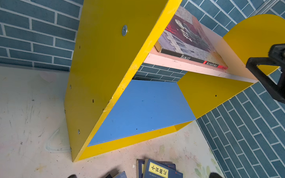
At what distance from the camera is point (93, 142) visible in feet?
1.05

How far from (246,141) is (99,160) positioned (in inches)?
29.97

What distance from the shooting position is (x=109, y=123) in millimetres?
368

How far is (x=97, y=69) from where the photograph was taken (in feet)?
0.72

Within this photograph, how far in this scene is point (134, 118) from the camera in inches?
16.73

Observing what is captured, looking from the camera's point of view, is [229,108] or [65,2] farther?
[229,108]

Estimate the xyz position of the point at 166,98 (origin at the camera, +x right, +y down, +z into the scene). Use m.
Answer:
(0.105, 0.042, 0.577)

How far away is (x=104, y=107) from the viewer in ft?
0.66

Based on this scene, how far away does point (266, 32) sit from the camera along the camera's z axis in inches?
17.33

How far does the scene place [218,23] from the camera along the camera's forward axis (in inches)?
26.93

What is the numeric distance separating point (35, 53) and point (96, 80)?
0.42m

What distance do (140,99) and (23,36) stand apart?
0.41m

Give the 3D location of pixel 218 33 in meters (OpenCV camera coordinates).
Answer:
(0.409, -0.275, 0.746)

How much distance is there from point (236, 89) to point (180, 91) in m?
0.23

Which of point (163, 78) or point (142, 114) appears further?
point (163, 78)

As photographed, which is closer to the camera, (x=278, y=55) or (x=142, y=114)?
(x=278, y=55)

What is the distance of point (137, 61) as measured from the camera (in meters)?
0.14
